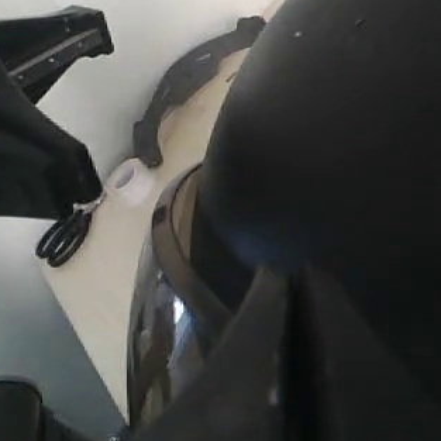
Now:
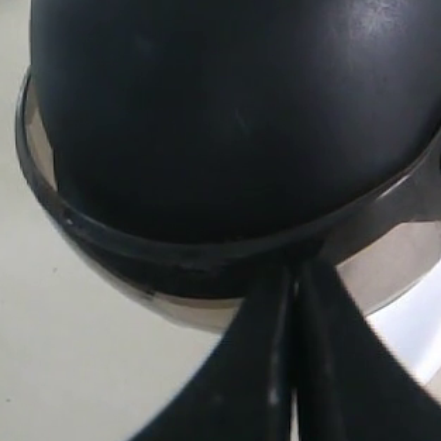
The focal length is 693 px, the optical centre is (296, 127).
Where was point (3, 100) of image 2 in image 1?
hidden
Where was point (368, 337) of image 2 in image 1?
on the gripper
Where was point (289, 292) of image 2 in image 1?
on the gripper
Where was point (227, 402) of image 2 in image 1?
on the gripper
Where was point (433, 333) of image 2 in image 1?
out of view
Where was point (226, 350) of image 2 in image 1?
on the gripper
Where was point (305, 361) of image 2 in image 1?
on the gripper
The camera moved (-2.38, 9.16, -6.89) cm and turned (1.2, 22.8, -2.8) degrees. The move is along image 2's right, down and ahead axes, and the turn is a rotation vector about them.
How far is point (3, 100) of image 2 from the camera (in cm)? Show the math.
In image 1: hidden, so can't triangulate
Estimated depth ≈ 85.3 cm
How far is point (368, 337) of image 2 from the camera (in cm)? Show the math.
In image 1: it moves with the camera, so can't triangulate
Estimated depth ≈ 8.9 cm
